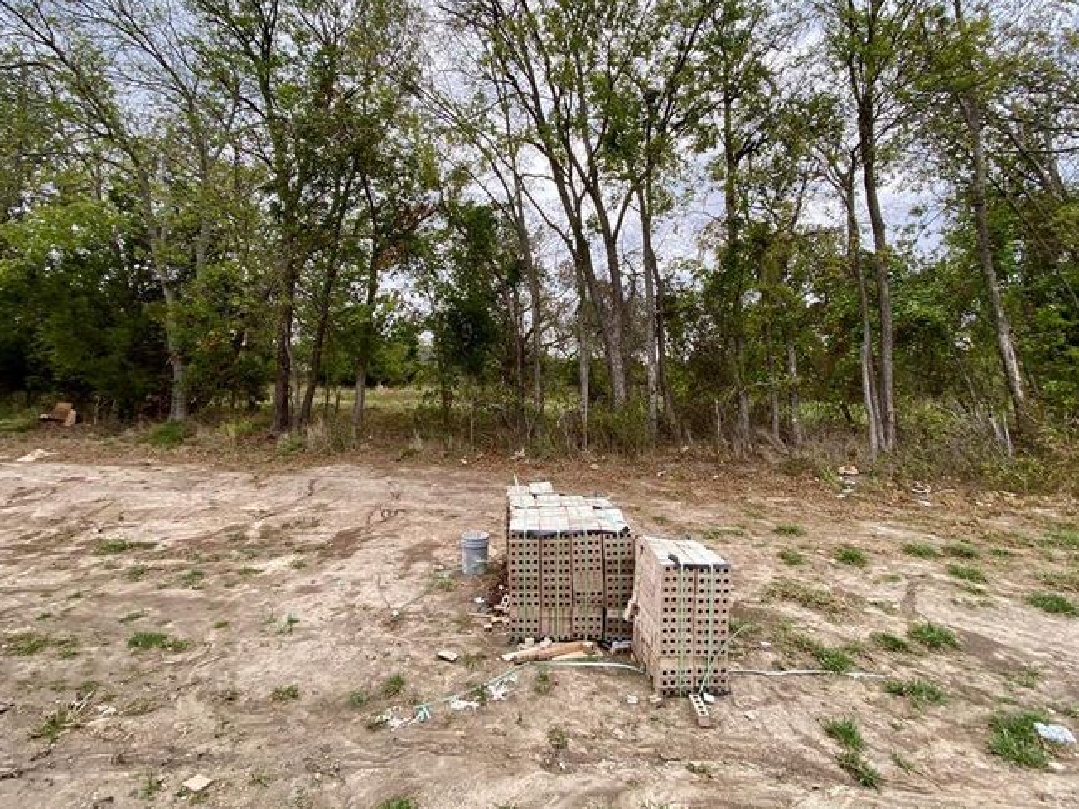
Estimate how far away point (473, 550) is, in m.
4.289
